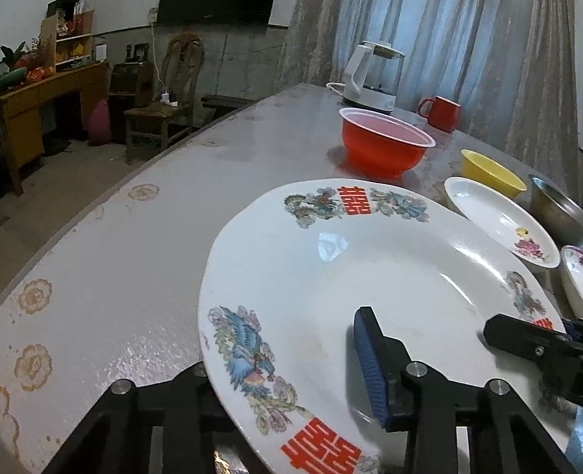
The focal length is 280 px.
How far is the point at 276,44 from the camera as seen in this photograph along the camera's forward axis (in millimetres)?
1671

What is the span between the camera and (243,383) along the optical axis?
0.074 m

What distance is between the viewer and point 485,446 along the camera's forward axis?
4.5 centimetres

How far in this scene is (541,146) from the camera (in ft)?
4.154

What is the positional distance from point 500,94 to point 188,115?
2.255m

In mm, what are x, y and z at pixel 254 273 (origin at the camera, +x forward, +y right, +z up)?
(117, -15, -15)

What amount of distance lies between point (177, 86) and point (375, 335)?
7.731ft

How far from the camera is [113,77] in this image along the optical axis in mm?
1855

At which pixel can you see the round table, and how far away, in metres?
(126, 264), 0.148 metres

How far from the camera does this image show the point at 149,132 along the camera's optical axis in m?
1.805

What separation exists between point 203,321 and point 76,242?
0.136m

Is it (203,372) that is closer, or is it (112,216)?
(203,372)

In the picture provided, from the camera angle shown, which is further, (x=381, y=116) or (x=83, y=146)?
(x=83, y=146)

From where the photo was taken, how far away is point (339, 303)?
0.455 feet

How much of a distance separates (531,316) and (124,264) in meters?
0.246

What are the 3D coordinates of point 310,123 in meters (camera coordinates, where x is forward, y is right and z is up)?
(0.422, 0.029, 0.179)

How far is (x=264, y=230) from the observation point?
0.444 feet

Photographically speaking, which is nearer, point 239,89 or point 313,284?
point 313,284
